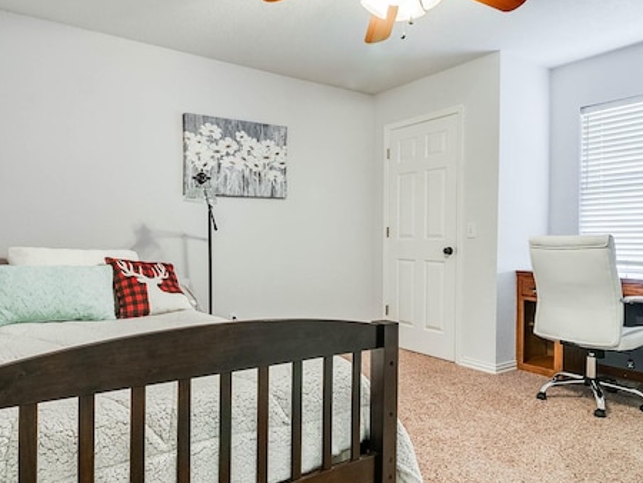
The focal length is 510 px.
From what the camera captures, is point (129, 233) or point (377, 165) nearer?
point (129, 233)

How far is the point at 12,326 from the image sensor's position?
214cm

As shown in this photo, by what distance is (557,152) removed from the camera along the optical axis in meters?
4.09

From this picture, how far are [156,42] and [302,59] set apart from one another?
1035 millimetres

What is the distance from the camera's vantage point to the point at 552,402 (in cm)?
307

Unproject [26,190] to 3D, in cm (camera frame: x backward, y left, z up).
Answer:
(-306, 180, 31)

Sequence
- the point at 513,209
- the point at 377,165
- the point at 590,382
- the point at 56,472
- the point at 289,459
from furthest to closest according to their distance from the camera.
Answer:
1. the point at 377,165
2. the point at 513,209
3. the point at 590,382
4. the point at 289,459
5. the point at 56,472

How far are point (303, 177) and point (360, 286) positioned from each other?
115 cm

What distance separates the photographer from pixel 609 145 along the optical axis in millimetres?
3779

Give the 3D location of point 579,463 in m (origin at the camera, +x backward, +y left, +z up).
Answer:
(-2.23, -1.13, -0.98)

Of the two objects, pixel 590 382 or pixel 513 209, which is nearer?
pixel 590 382

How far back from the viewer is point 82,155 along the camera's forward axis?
3259 mm

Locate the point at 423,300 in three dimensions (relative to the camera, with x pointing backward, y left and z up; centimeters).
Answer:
(-428, -86, -50)

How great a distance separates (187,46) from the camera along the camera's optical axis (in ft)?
11.7

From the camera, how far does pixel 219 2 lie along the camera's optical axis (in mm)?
2905

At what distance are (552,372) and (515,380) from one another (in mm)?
307

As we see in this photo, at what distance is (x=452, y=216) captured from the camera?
405 centimetres

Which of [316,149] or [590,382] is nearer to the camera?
[590,382]

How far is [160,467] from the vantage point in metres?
1.08

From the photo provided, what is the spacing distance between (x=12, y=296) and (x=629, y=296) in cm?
340

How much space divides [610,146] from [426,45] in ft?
5.05

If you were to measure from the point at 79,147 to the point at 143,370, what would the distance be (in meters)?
2.69

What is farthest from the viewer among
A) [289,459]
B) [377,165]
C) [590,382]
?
[377,165]
